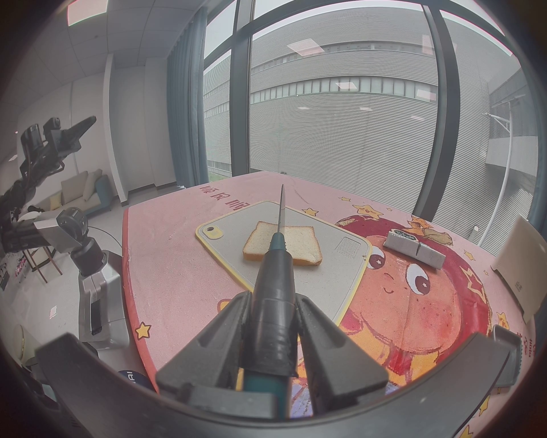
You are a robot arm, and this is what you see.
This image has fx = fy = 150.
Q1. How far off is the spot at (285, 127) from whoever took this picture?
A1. Approx. 40.2 in.

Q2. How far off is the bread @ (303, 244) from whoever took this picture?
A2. Approx. 8.1 in.

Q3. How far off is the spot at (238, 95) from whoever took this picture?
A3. Approx. 41.8 in.

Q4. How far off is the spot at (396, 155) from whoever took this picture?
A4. Approx. 23.9 in.

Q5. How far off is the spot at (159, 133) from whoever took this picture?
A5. Approx. 86.7 in.

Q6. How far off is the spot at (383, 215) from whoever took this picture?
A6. Approx. 13.1 in.

